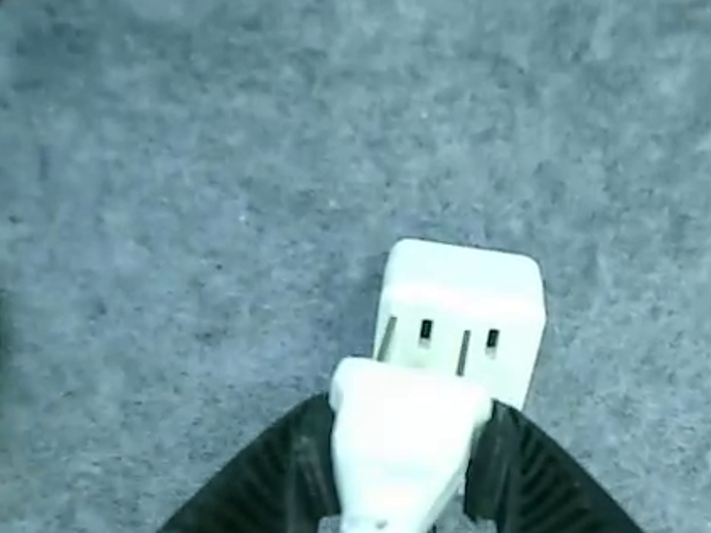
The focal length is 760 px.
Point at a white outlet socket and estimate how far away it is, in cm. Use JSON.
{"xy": [464, 309], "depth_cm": 13.2}
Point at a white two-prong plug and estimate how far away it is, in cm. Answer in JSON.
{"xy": [401, 451], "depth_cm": 11.6}
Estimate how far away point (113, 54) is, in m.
0.139
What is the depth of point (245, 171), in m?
0.146
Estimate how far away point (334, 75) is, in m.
0.139
